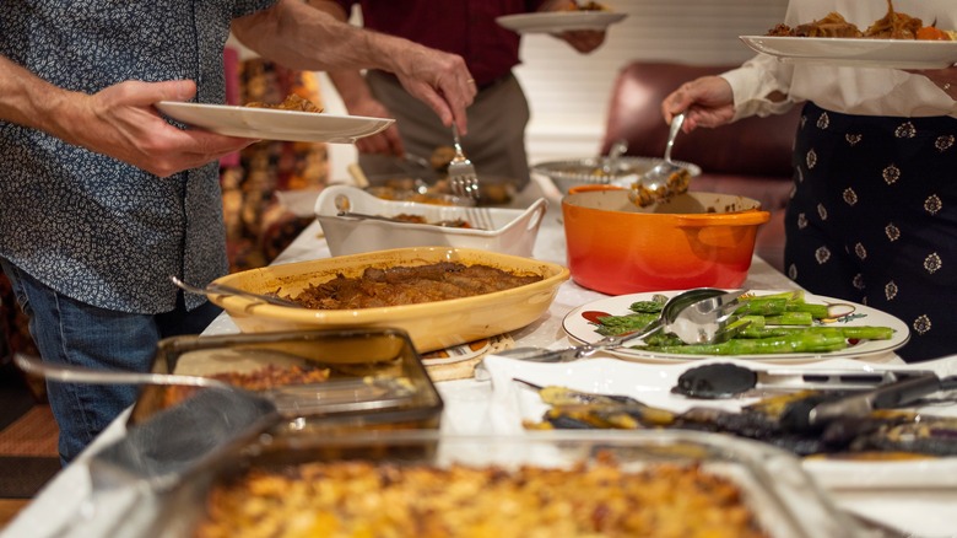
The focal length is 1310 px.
In this image, the depth of the hand holding white plate @ <274, 123> is roughly one hundred twenty-five centimetres.
Comparing the white dinner plate @ <844, 307> with the hand holding white plate @ <274, 123> by longest dimension, the larger is the white dinner plate.
